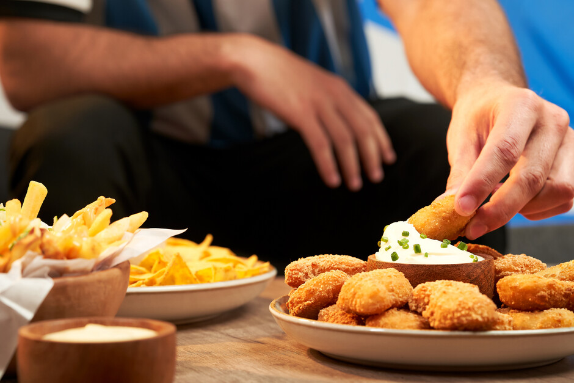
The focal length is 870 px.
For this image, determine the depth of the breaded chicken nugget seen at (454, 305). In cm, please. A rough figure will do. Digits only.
54
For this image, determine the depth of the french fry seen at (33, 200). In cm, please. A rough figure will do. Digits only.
59
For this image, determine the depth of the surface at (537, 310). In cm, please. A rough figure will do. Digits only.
58
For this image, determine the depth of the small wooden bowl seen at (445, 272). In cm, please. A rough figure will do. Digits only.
60
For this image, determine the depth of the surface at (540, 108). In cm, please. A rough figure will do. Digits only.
74
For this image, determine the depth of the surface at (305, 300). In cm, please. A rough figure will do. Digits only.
61
